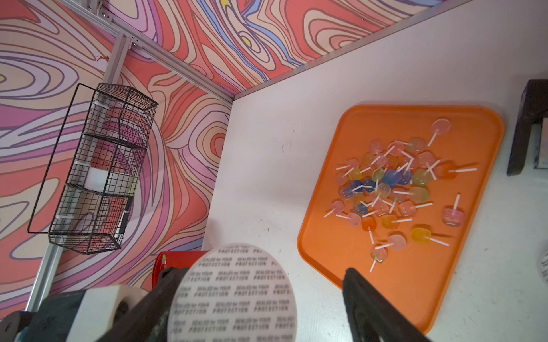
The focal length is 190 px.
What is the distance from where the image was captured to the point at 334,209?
370mm

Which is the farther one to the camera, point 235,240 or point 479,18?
point 235,240

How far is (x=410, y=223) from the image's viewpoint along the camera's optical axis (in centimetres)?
28.5

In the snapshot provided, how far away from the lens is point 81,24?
0.515m

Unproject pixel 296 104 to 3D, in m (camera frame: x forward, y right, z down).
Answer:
(0.520, 0.086, -0.168)

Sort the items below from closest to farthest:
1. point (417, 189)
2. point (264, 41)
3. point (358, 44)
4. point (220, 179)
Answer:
1. point (417, 189)
2. point (358, 44)
3. point (264, 41)
4. point (220, 179)

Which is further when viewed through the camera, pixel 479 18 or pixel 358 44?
pixel 358 44

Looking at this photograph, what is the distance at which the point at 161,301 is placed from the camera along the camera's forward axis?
7.7 centimetres

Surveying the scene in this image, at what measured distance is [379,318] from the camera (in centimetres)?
6.8

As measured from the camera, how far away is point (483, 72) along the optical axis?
27.1 cm

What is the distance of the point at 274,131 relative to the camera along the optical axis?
559 millimetres

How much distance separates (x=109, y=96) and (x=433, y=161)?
29.16 inches

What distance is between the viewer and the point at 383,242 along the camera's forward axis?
0.998ft

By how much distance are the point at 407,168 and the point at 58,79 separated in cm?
80.4

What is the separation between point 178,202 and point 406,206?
0.674 meters

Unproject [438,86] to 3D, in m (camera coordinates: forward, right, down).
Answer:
(0.304, 0.277, -0.125)

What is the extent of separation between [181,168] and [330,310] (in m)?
0.609

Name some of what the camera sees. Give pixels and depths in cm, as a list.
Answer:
- white seal disc (234,292): 8.2 cm
